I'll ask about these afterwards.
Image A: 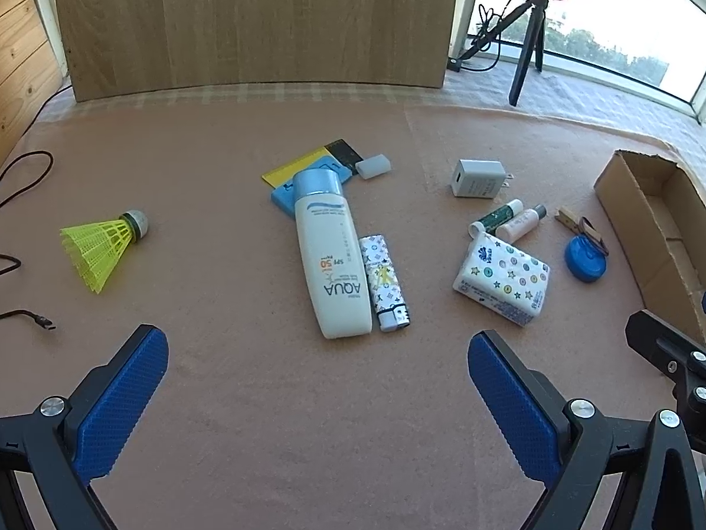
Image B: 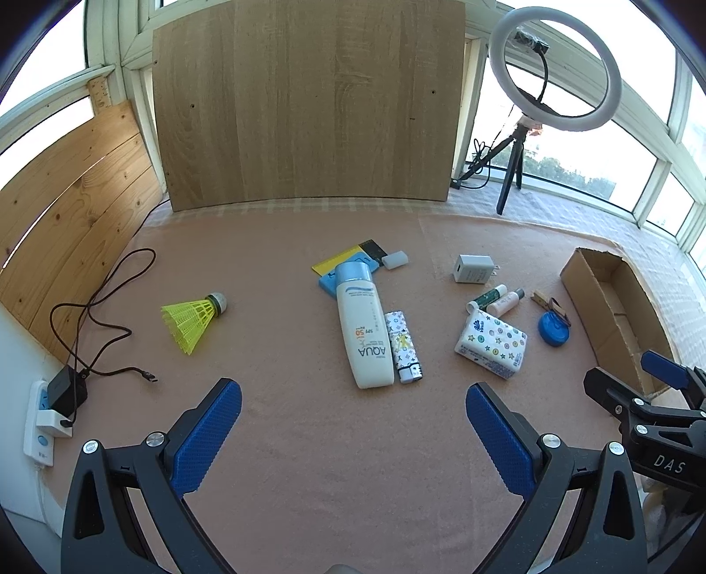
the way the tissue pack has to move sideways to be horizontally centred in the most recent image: left.
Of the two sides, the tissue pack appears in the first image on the right.
